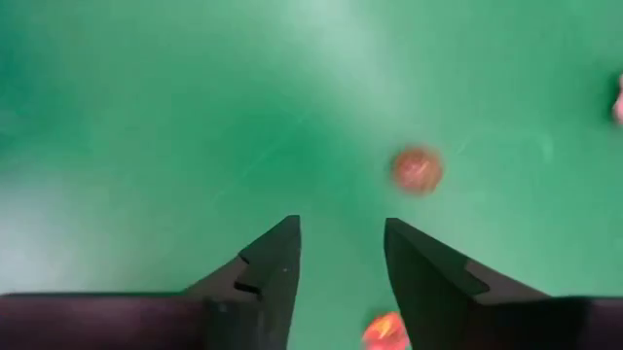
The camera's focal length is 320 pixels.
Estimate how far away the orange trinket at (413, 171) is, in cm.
17.6
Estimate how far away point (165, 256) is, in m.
0.17
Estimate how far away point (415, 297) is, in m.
0.08
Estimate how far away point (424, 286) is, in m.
0.07
